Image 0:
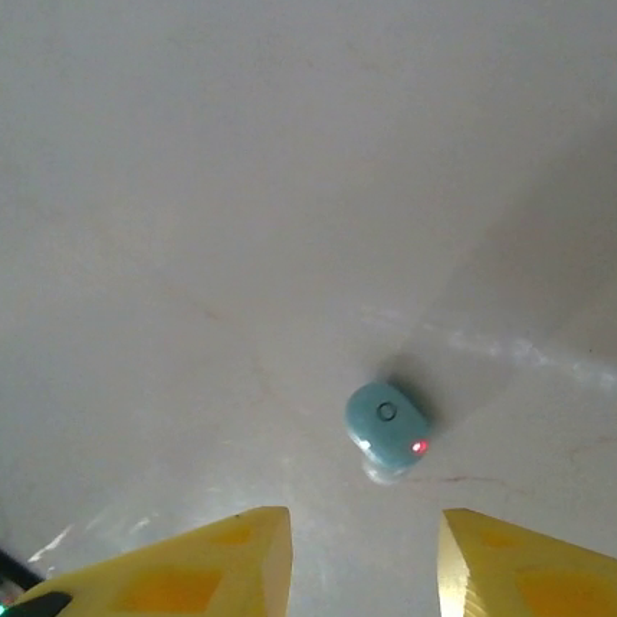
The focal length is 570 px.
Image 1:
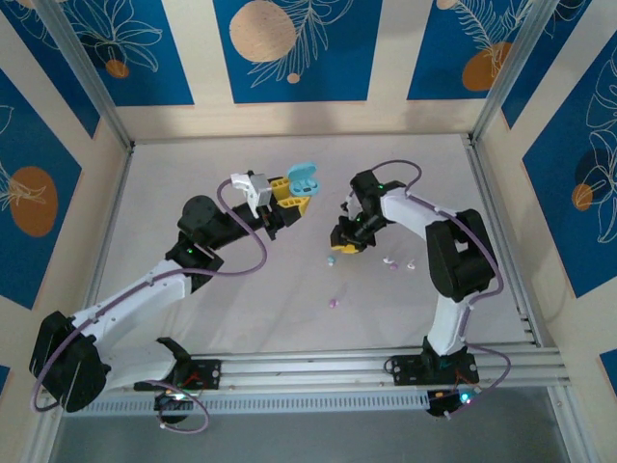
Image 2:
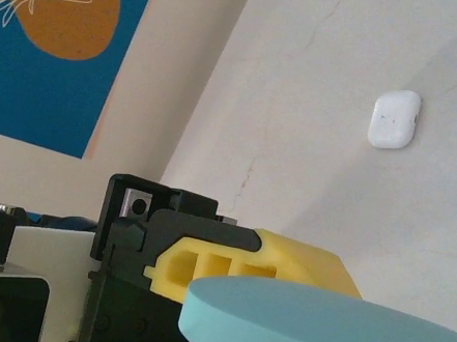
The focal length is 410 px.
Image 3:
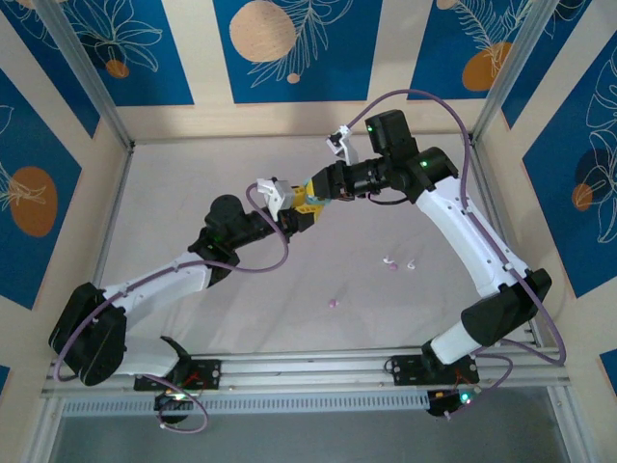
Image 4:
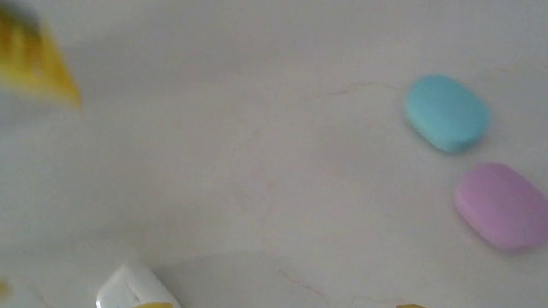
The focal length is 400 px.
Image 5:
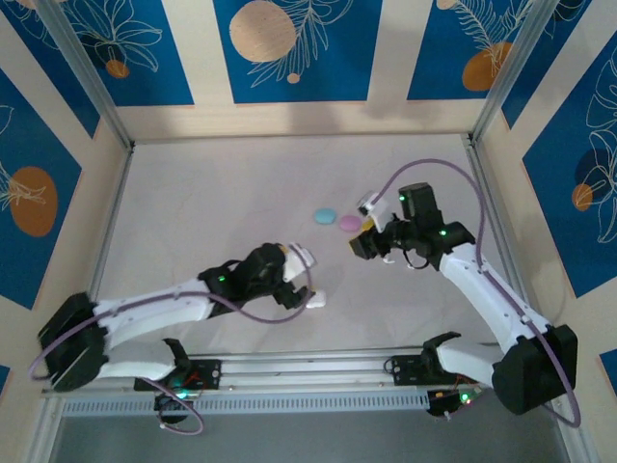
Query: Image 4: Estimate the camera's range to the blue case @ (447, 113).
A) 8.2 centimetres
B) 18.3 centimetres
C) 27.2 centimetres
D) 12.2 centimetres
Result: C
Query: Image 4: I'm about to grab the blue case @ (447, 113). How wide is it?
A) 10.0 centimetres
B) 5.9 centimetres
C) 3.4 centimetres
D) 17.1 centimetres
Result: B
